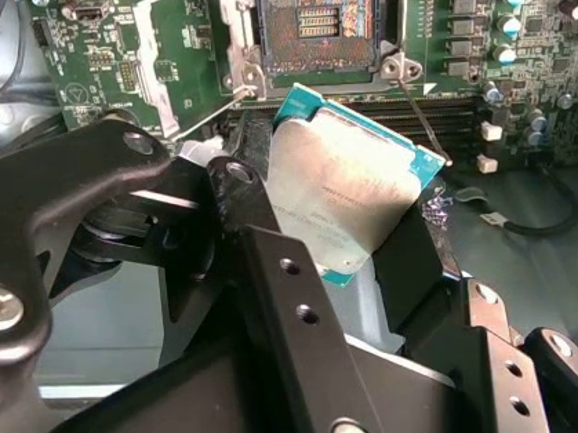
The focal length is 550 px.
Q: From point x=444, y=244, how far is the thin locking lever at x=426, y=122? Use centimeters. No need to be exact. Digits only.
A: 17
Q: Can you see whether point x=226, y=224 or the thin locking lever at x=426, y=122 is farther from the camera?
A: thin locking lever at x=426, y=122
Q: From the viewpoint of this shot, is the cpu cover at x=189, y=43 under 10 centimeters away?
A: Nope
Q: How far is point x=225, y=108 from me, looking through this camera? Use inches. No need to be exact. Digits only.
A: 12
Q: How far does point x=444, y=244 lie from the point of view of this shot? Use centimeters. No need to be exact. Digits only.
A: 13
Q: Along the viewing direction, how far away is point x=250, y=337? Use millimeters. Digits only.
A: 81
